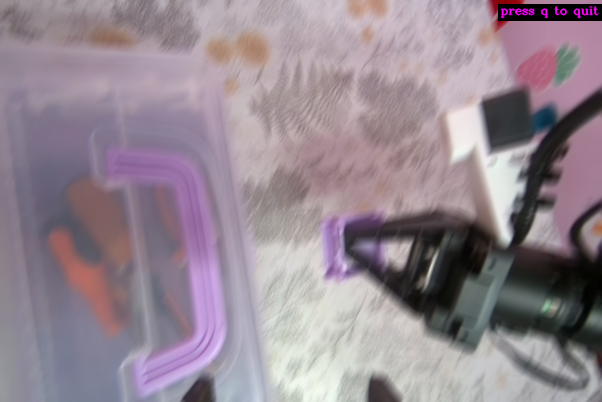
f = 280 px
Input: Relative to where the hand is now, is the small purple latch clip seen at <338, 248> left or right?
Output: right
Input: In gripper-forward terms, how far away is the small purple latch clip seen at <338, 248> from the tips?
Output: ~13.6 centimetres
